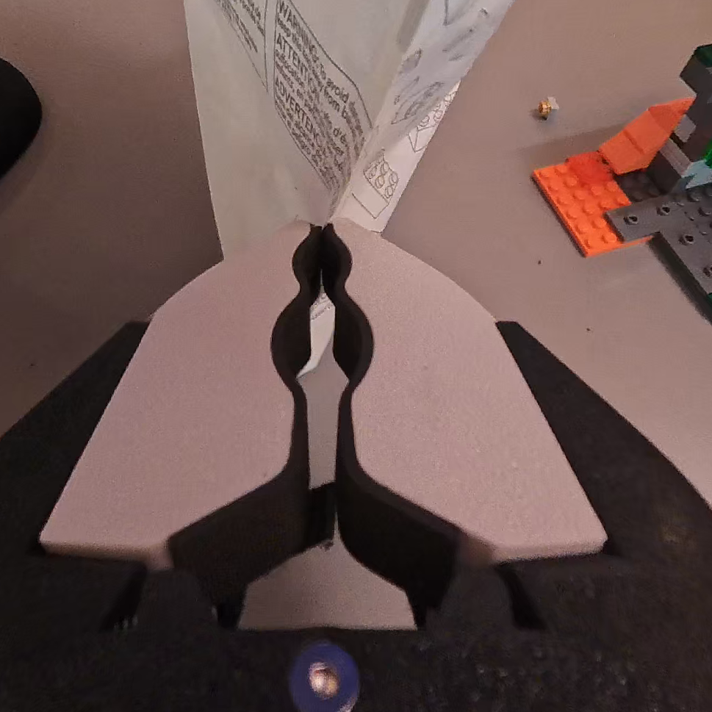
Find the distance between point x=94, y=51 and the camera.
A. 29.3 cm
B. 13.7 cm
A. 29.3 cm

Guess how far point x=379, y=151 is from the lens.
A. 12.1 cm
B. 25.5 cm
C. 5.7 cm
A. 12.1 cm

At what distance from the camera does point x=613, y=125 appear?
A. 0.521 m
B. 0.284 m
B. 0.284 m

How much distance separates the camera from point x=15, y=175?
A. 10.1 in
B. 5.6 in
A. 10.1 in

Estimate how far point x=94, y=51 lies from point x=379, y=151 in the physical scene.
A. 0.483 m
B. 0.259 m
B. 0.259 m

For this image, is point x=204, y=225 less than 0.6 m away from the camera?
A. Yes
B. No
A. Yes

